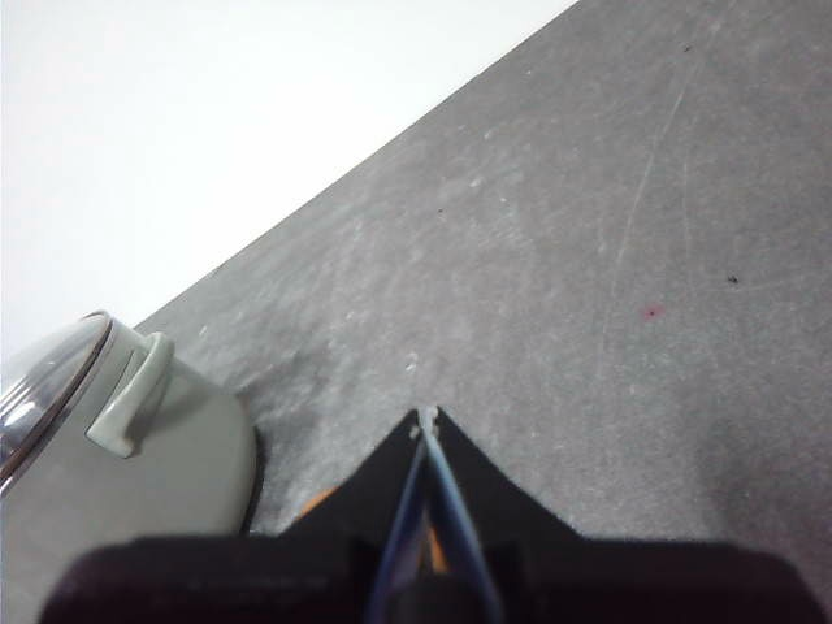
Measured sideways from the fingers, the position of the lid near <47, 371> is 278 millimetres left.
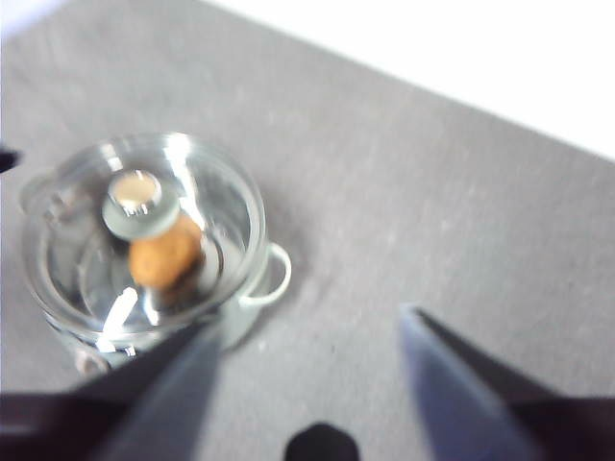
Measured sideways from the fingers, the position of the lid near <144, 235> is 159 millimetres left.
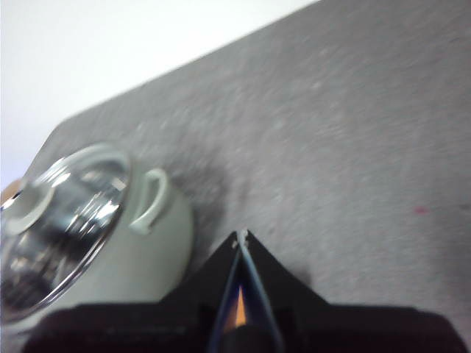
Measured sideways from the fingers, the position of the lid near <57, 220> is 256 millimetres left.
